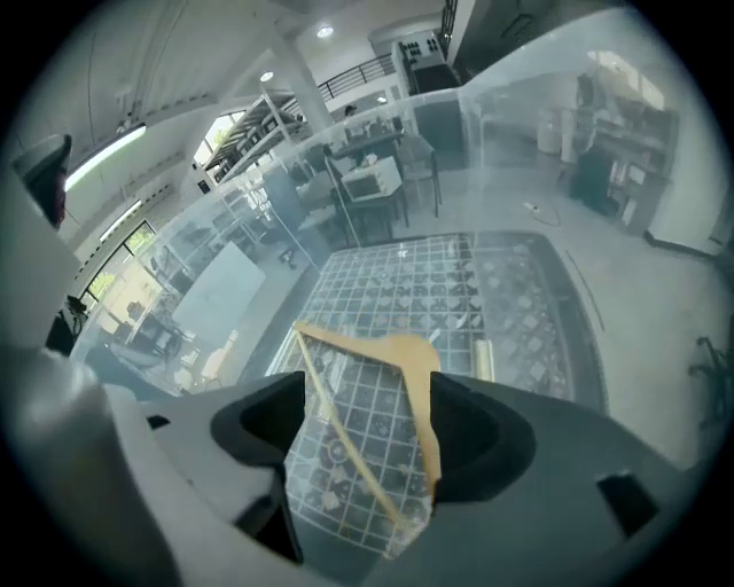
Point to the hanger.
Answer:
(405, 353)

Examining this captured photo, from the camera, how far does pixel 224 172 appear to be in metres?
1.97
